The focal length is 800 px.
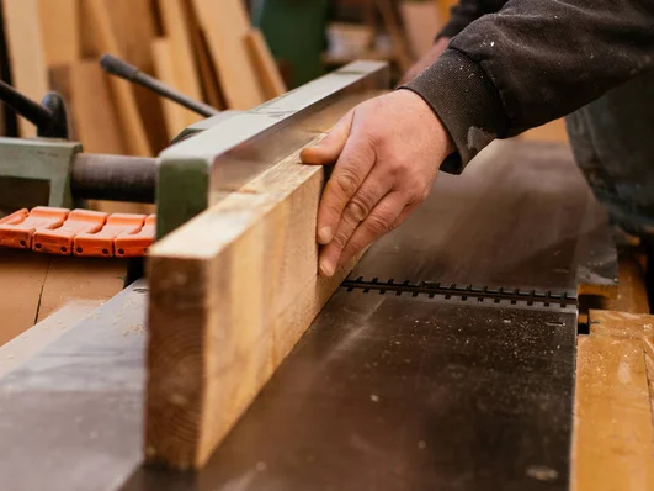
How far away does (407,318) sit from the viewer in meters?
1.14

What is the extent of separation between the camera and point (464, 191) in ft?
6.30

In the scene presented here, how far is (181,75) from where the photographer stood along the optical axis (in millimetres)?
3037

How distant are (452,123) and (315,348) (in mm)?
370

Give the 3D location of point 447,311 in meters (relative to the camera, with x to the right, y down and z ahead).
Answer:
(0.18, 0.10, 1.18)

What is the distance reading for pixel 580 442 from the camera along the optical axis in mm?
937

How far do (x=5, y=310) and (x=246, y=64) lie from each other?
2108 mm

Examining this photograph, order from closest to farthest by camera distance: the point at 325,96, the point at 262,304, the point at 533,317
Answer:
the point at 262,304, the point at 533,317, the point at 325,96

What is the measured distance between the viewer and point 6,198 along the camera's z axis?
4.92 feet

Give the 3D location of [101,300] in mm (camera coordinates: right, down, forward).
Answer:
(-361, 88, 1281)

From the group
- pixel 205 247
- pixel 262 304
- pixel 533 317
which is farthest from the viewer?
pixel 533 317

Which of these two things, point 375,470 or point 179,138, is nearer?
point 375,470

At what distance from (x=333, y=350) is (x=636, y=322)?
1.83ft

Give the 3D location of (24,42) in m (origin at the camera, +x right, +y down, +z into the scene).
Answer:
(-0.90, -0.60, 2.38)

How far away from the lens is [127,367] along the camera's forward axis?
961 mm

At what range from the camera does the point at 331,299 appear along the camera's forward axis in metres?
1.22

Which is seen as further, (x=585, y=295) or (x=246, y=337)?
(x=585, y=295)

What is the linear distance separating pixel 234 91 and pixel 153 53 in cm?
34

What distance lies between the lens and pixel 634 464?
900mm

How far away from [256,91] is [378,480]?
260 centimetres

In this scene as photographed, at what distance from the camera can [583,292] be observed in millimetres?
1383

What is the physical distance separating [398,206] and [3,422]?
585 millimetres

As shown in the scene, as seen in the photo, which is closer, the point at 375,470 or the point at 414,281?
the point at 375,470
